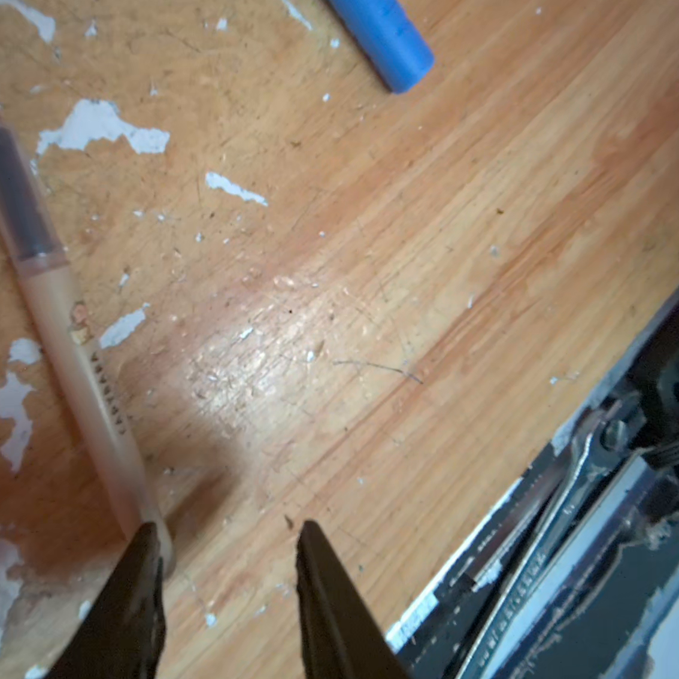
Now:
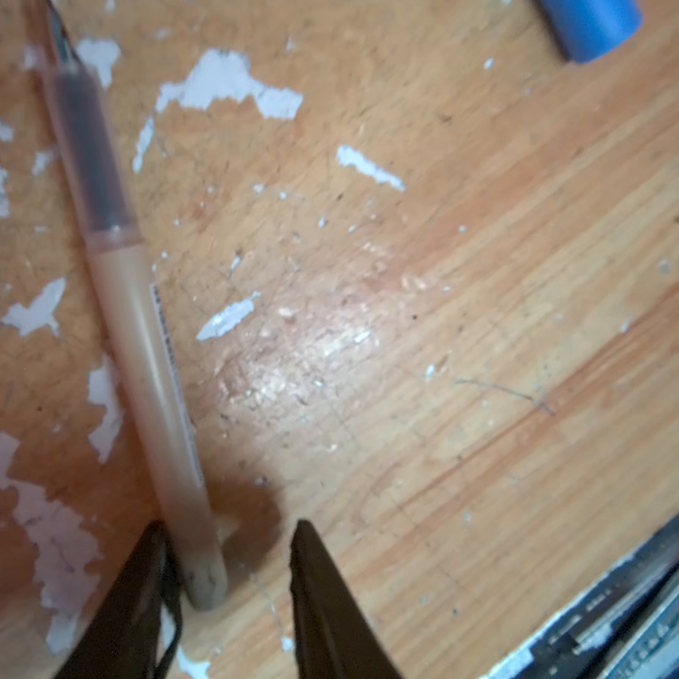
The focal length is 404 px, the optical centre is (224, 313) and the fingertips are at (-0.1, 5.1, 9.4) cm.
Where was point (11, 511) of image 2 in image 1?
out of view
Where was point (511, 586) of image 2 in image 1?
[407, 537]
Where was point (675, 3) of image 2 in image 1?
[469, 43]
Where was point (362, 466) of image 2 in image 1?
[260, 446]
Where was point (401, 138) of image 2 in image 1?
[260, 162]
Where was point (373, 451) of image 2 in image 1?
[268, 432]
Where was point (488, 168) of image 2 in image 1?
[338, 181]
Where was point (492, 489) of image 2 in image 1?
[378, 453]
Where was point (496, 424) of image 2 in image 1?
[373, 396]
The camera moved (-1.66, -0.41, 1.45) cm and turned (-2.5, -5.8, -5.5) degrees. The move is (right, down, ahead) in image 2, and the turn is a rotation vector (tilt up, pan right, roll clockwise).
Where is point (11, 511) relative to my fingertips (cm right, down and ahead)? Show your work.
Same point in image 1: out of view, so can't triangulate
Depth by eye ≈ 8.9 cm
Right of the camera ≈ -4.7 cm
Down from the camera ≈ 4.1 cm
From the fingertips = (right, down, depth) − fingertips = (-4.7, 4.1, 8.9) − (-0.1, 5.1, 9.4) = (-4.6, -1.0, -0.5) cm
If I closed now, would that point be between the fingertips? maybe
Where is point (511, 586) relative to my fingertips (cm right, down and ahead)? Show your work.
Same point in image 1: (407, 537)
Lens distortion: small
With the camera's turn undone = (407, 537) rotated by (2.5, 5.8, 5.5) degrees = (431, 544)
Shift in x = 431 − 511 = -80 px
Pixels from centre = 431 − 224 = 207 px
Depth = (focal length × move right − pixels from centre × move ahead) ÷ shift = (404 × (-1.66) − 207 × 1.45) ÷ (-80) = (-670.64 − 300.15) ÷ (-80) = -970.79 ÷ (-80) = 12.1 cm
Right of the camera ≈ 8.6 cm
Down from the camera ≈ 7.7 cm
From the fingertips = (right, down, depth) − fingertips = (8.6, 7.7, 12.1) − (-0.1, 5.1, 9.4) = (8.7, 2.6, 2.7) cm
If I closed now, would that point be between the fingertips? no
